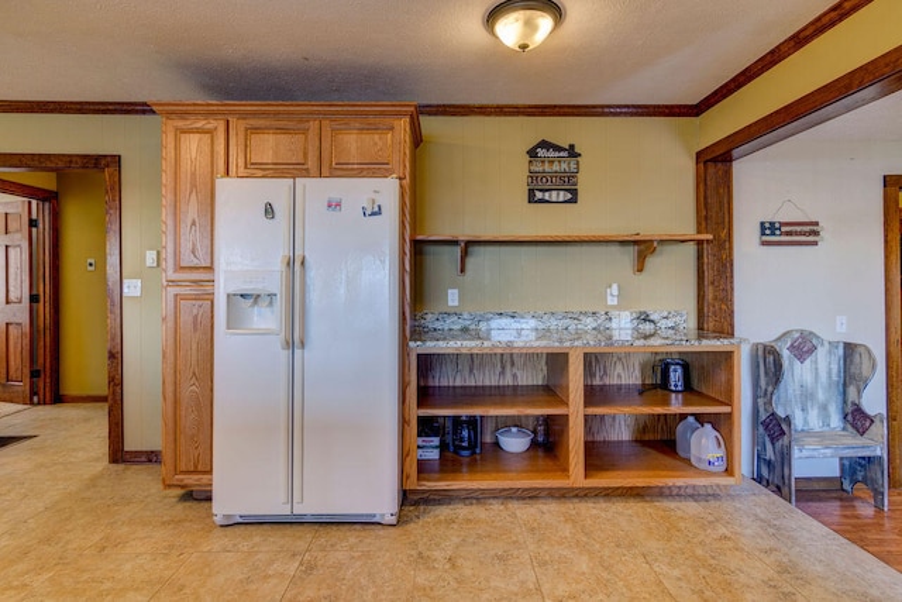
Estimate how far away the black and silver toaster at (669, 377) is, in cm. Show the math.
Edge pixels: (653, 372), (689, 372)
Real size ≈ 21.5 cm
Size in pixels = 689 - 653 = 36 px
Focal length ≈ 480 px
Distance = focal length * real size / size in pixels = 480 * 21.5 / 36 = 286.7 cm
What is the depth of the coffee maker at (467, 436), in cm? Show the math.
Edge pixels: (465, 415), (465, 457)
Real size ≈ 24.6 cm
Size in pixels = 457 - 415 = 42 px
Distance = focal length * real size / size in pixels = 480 * 24.6 / 42 = 281.1 cm
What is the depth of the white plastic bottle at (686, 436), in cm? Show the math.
Edge pixels: (693, 415), (679, 455)
Real size ≈ 24.8 cm
Size in pixels = sqrt((693 - 679)^2 + (455 - 415)^2) = 42 px
Distance = focal length * real size / size in pixels = 480 * 24.8 / 42 = 283.4 cm
